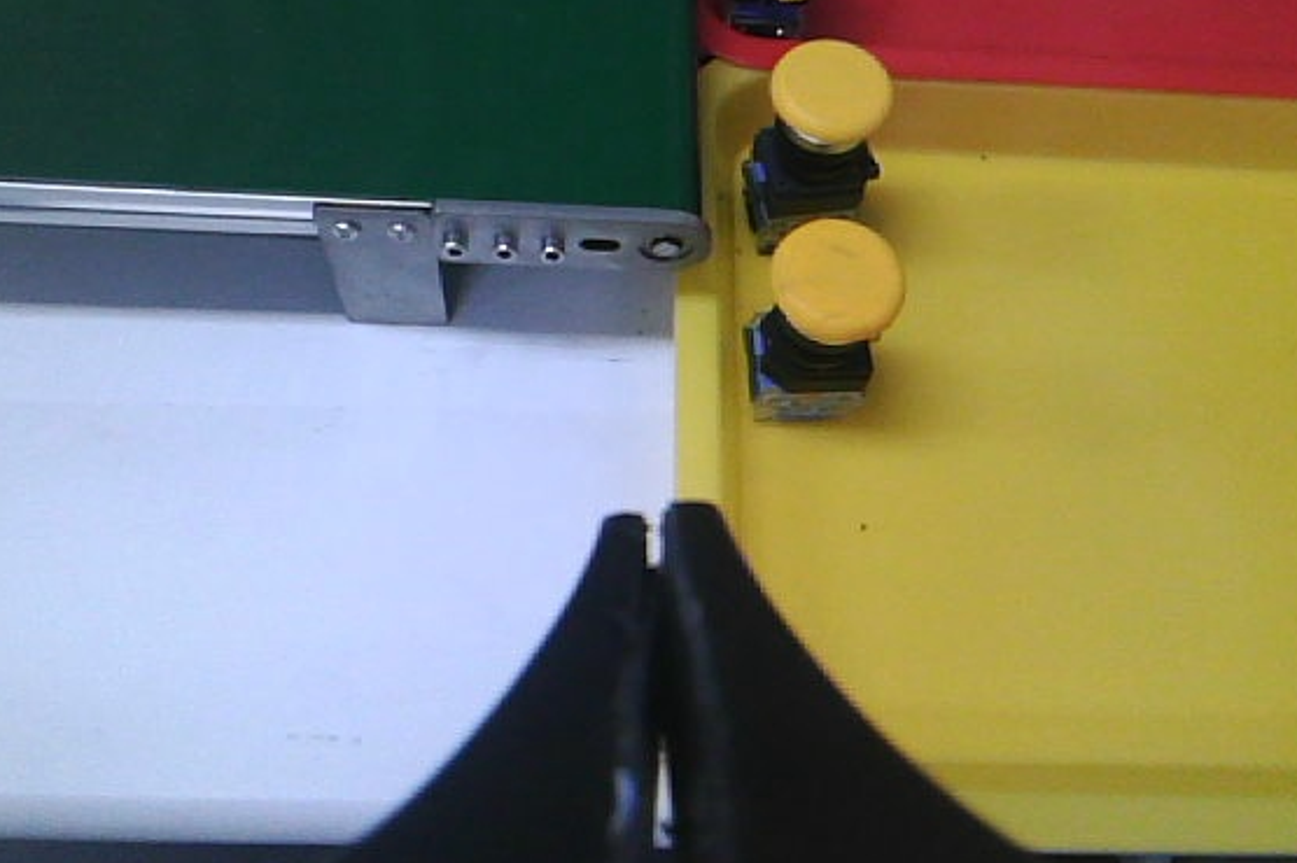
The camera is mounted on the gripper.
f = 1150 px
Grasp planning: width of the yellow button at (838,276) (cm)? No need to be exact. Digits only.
4

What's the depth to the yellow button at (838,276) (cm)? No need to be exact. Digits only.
32

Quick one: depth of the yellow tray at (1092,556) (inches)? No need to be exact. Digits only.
14

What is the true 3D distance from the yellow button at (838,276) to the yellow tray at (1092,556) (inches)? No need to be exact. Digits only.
5

